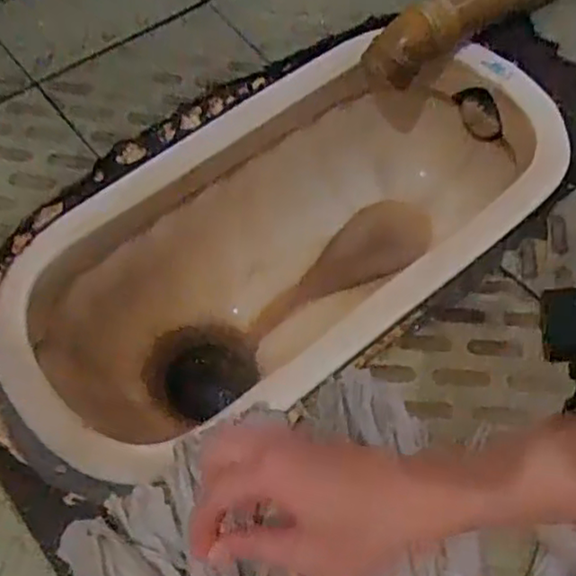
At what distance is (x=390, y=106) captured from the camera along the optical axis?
693 mm

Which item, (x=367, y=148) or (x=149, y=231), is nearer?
(x=149, y=231)

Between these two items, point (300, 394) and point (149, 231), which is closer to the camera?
point (300, 394)

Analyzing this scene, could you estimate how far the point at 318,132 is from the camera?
704 mm

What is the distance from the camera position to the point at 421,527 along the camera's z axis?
0.937 ft

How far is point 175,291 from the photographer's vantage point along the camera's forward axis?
25.86 inches

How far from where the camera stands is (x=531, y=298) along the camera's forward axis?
1.653 ft

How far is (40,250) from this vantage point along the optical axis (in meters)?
0.54

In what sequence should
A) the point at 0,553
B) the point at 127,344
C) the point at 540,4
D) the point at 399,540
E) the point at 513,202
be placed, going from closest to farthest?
the point at 399,540
the point at 0,553
the point at 513,202
the point at 127,344
the point at 540,4

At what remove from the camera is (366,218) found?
71.9 cm

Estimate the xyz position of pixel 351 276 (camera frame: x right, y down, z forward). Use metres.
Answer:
(0.068, -0.012, 0.696)

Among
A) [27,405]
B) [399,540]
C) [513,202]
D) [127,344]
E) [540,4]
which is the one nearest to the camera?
[399,540]

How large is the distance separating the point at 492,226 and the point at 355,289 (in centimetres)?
18.4

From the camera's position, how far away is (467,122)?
68.6cm

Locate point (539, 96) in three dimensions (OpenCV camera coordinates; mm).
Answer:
(230, -175, 608)

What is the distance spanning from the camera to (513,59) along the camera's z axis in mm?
620

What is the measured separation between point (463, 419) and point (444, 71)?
357 mm

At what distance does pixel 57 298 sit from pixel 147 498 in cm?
21.7

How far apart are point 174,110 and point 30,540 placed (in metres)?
0.39

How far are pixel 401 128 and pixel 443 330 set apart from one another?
11.70 inches

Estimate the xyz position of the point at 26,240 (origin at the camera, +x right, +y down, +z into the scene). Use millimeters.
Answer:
(-215, -39, 540)

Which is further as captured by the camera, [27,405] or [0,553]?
[27,405]

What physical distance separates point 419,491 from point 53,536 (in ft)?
0.83
